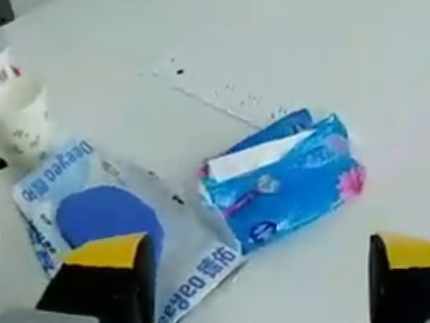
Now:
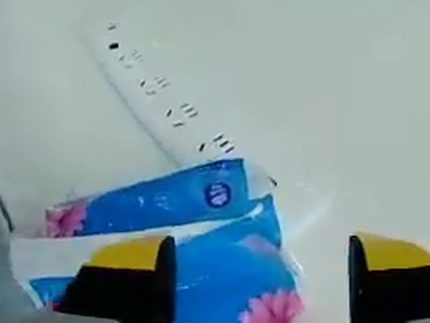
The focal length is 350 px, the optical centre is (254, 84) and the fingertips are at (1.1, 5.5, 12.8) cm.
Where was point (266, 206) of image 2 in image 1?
[333, 118]
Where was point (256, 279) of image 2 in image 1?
[338, 160]
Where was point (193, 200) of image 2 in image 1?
[287, 131]
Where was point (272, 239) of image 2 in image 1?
[342, 134]
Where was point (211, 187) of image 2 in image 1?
[294, 125]
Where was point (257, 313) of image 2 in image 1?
[343, 183]
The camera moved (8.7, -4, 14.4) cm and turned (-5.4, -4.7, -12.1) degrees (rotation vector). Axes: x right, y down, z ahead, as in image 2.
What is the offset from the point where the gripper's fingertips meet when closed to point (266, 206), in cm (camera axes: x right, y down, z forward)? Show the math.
In image 1: (333, 118)
Lens distortion: small
Without the rotation = (333, 118) rotated by (5.4, 4.7, 12.1) degrees = (357, 105)
Disparity in y = 105 - 206 = -101 px
Pixels from centre = 105 - 84 = 21 px
Depth = (focal length × move down - pixels from centre × move ahead) / disparity = (350 × (-4) - 21 × 14.4) / (-101) = (-1400 - 302.4) / (-101) = -1702.4 / (-101) = 16.9 cm
Right of the camera ≈ 0.6 cm
Down from the camera ≈ 6.2 cm
From the fingertips = (right, down, depth) - fingertips = (0.6, 6.2, 16.9) - (1.1, 5.5, 12.8) = (-0.5, 0.7, 4.1) cm
Between the fingers? no
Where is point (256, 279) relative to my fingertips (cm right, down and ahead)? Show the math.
In image 1: (338, 160)
Lens distortion: too large to triangulate
Depth ≈ 15.1 cm
Right of the camera ≈ 0.1 cm
Down from the camera ≈ 9.5 cm
From the fingertips = (right, down, depth) - fingertips = (0.1, 9.5, 15.1) - (1.1, 5.5, 12.8) = (-1.0, 4.0, 2.3) cm
Between the fingers? no
